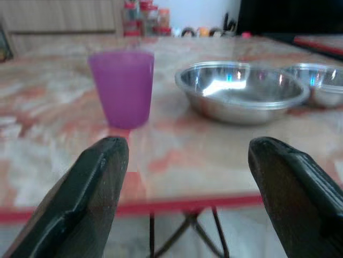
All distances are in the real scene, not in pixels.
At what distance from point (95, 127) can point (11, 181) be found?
0.345 feet

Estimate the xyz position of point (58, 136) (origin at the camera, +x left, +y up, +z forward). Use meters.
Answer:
(0.137, -0.009, 0.258)

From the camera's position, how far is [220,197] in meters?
0.188

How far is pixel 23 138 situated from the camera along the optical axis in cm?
25.3

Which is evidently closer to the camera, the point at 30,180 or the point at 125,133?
the point at 30,180

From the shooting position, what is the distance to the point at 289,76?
0.317m

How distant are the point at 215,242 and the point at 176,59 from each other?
0.730 m

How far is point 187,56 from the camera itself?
2.049ft

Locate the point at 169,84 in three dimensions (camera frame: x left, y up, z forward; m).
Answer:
(0.007, 0.082, 0.402)

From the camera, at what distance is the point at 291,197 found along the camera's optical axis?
69 mm

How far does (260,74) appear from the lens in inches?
13.64

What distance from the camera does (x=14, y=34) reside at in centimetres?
110.8

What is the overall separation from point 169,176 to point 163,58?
459 millimetres

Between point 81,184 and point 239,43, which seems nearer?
point 81,184

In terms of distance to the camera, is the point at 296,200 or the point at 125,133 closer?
the point at 296,200

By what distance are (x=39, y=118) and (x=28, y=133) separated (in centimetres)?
3.9

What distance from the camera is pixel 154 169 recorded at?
0.692 ft
